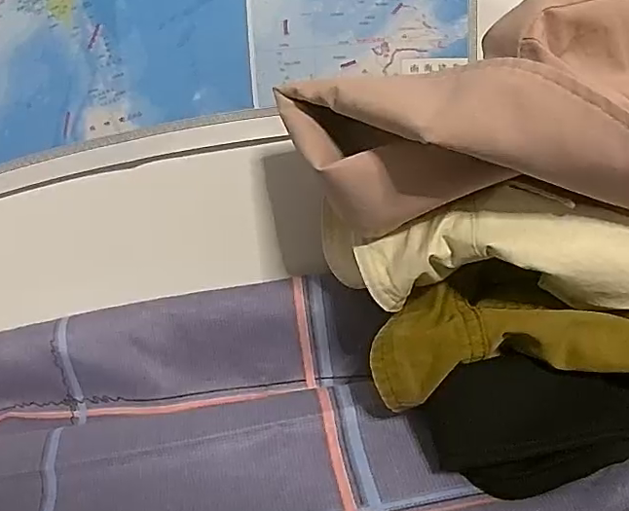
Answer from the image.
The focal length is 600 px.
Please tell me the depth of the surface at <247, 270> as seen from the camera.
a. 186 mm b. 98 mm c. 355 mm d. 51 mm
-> c
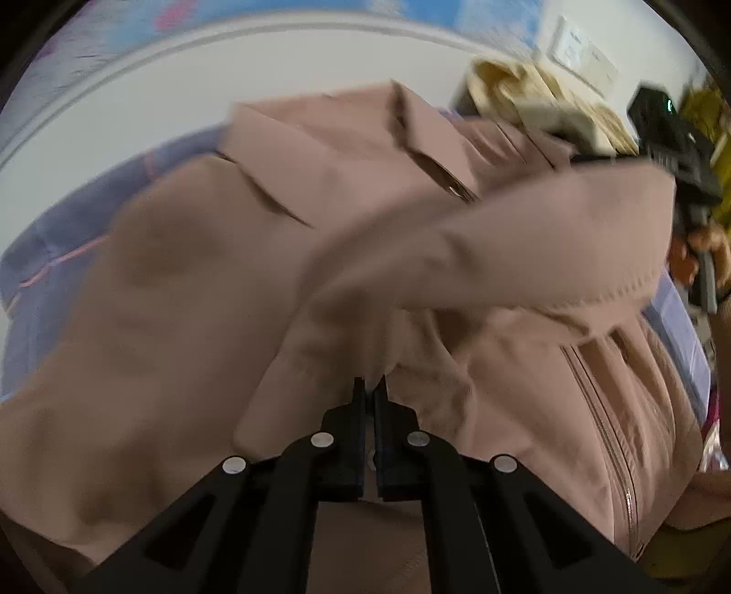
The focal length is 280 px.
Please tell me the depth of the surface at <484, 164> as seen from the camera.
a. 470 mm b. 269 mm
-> b
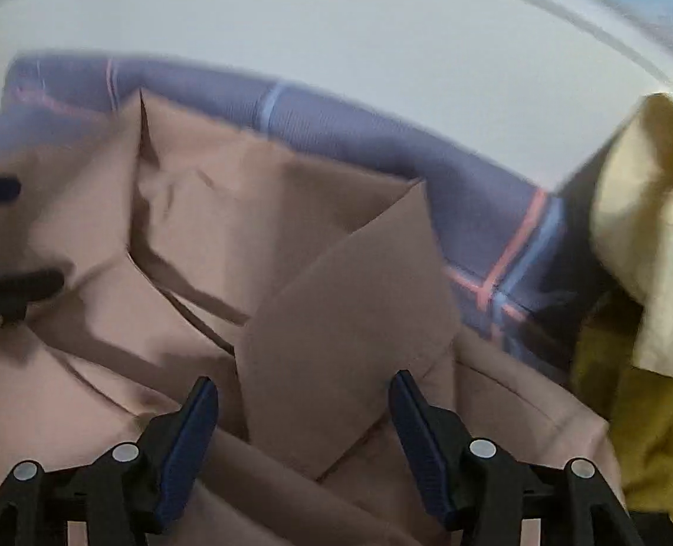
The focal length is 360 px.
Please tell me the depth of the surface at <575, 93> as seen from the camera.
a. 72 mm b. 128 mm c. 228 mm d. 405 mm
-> b
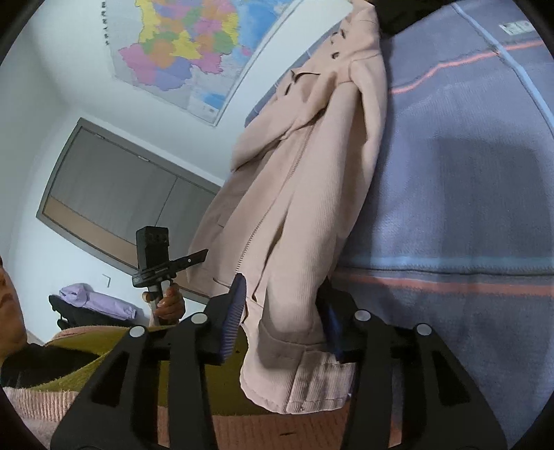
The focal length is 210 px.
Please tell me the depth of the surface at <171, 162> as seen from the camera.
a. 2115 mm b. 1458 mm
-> b
